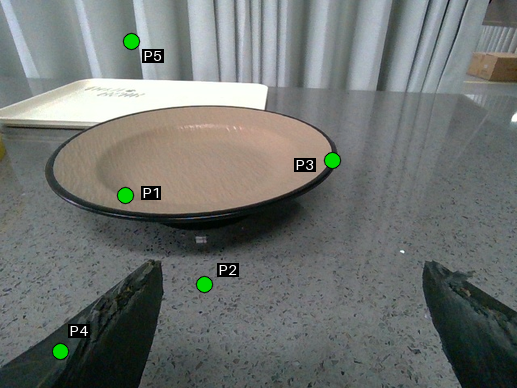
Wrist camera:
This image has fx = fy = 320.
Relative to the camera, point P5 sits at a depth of sixty-nine centimetres.
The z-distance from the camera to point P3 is twenty-four centimetres.
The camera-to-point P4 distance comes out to six centimetres.
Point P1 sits twenty-four centimetres from the camera.
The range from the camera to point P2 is twenty centimetres.
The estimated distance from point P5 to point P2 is sixty-seven centimetres.
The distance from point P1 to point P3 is sixteen centimetres.
